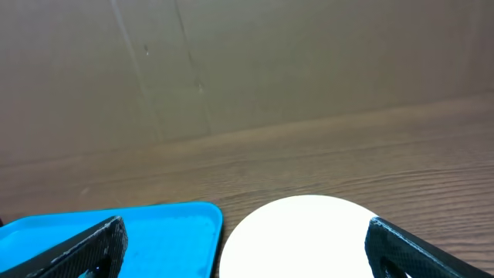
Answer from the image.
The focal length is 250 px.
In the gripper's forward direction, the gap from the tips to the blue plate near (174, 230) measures 7.8 in.
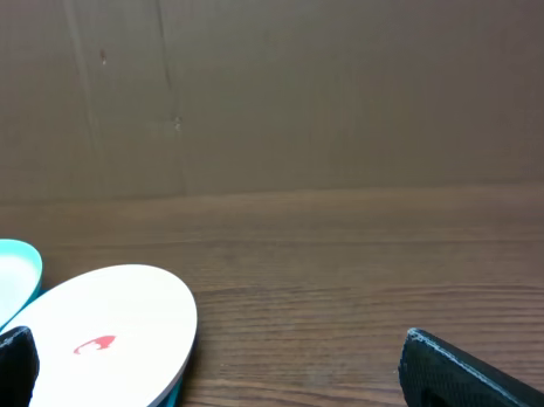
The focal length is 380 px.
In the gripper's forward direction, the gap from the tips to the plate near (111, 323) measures 8.0 in.
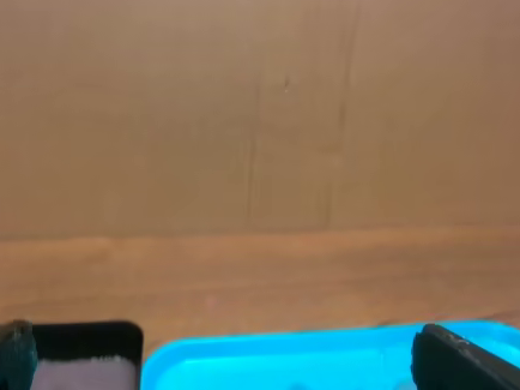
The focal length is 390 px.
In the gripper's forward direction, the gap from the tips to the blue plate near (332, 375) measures 7.4 in.
